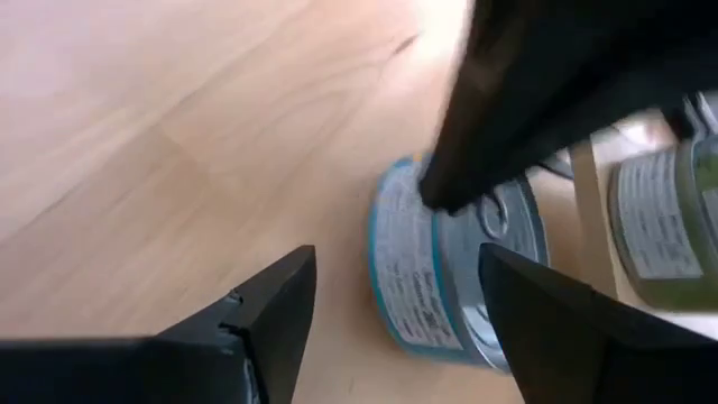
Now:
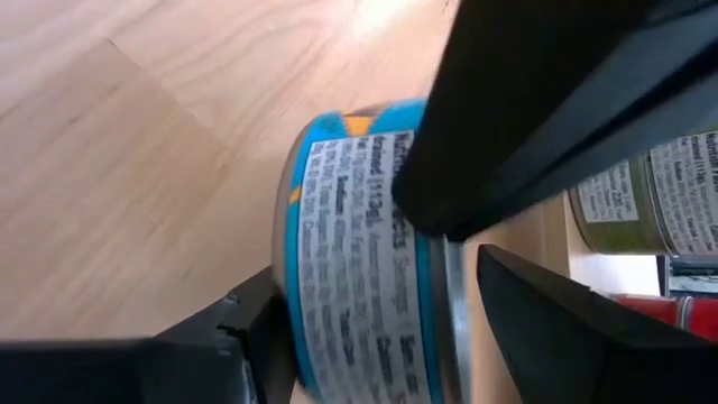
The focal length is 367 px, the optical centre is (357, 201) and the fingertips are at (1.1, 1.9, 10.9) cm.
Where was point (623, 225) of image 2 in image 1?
[685, 283]
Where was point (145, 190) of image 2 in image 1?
[179, 254]
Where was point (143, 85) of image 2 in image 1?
[181, 161]
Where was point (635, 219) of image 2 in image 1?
[698, 274]
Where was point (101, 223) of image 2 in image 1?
[140, 286]
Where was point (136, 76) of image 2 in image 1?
[175, 154]
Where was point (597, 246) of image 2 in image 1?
[659, 304]
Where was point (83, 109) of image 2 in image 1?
[129, 188]
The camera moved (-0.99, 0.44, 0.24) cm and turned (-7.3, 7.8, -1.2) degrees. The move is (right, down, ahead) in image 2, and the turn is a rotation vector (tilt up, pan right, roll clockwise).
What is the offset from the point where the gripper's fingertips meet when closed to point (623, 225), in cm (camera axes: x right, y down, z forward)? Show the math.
Same point in image 1: (685, 283)
Lens distortion: small
Corrected for the turn = (685, 283) rotated by (7.3, -7.8, 1.2) degrees = (598, 235)
Disparity in x = 598 - 623 = -25 px
Pixels from centre = 598 - 357 = 241 px
Depth = (focal length * move right - pixels from centre * move ahead) / disparity = (367 * (-0.99) - 241 * 0.24) / (-25) = (-363.33 - 57.84) / (-25) = -421.17 / (-25) = 16.8 cm
Right of the camera: about 12.4 cm
Down from the camera: about 1.1 cm
Offset = (right, down, depth) - fingertips = (12.4, 1.1, 16.8) - (1.1, 1.9, 10.9) = (11.3, -0.8, 5.9) cm
Would the fingertips close on that exact spot? no
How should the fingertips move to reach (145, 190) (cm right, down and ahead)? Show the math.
Same point in image 1: (179, 254)
Lens distortion: small
Corrected for the turn = (179, 254) rotated by (7.3, -7.8, 1.2) degrees = (114, 205)
Disparity in x = 114 - 145 = -31 px
Pixels from centre = 114 - 357 = -243 px
Depth = (focal length * move right - pixels from centre * move ahead) / disparity = (367 * (-0.99) - (-243) * 0.24) / (-31) = (-363.33 - (-58.32)) / (-31) = -305.01 / (-31) = 9.8 cm
Right of the camera = (x - centre x) * depth / focal length = (145 - 357) * 9.8 / 367 = -5.7 cm
Down from the camera = (y - centre y) * depth / focal length = (190 - 201) * 9.8 / 367 = -0.3 cm
Offset = (right, down, depth) - fingertips = (-5.7, -0.3, 9.8) - (1.1, 1.9, 10.9) = (-6.8, -2.2, -1.1) cm
Would the fingertips close on that exact spot? no
